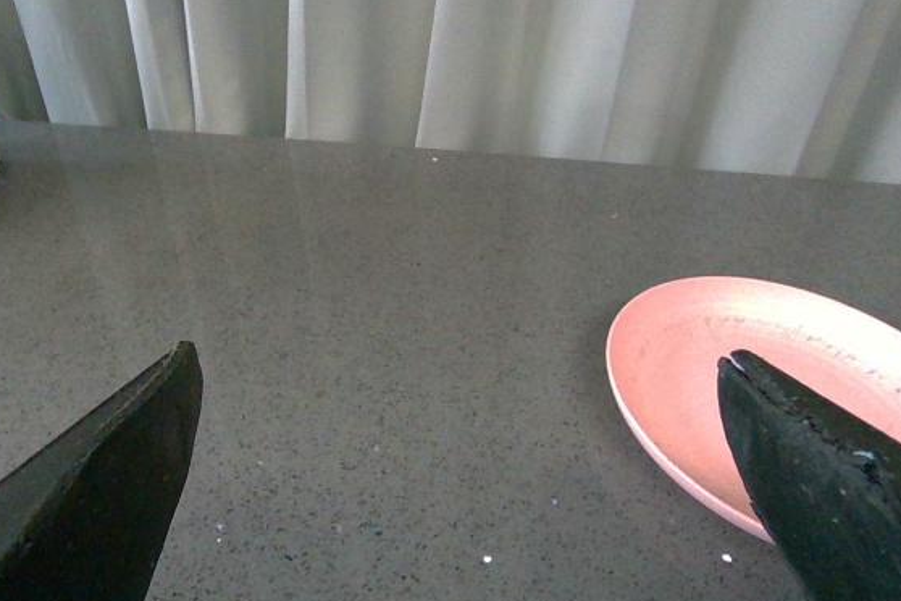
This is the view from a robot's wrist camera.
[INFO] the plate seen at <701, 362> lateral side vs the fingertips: Right
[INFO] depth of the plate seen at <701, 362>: 17.3 inches
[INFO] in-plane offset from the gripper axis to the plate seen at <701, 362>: Right by 7.9 inches, down by 8.9 inches
